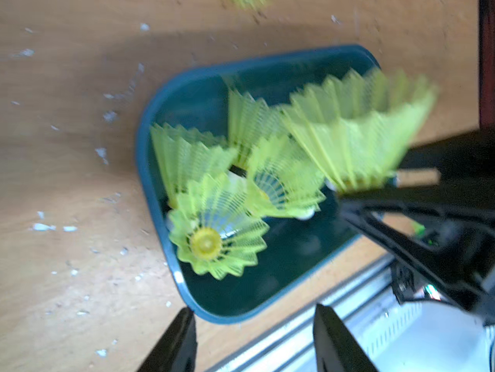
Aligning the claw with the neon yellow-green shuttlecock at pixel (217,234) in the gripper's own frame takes 2 cm left and 4 cm down.
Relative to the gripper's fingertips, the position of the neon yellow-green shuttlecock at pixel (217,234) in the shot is higher.
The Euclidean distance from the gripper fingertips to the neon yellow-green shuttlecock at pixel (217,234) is 10 cm.
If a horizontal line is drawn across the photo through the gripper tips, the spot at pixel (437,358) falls below it.
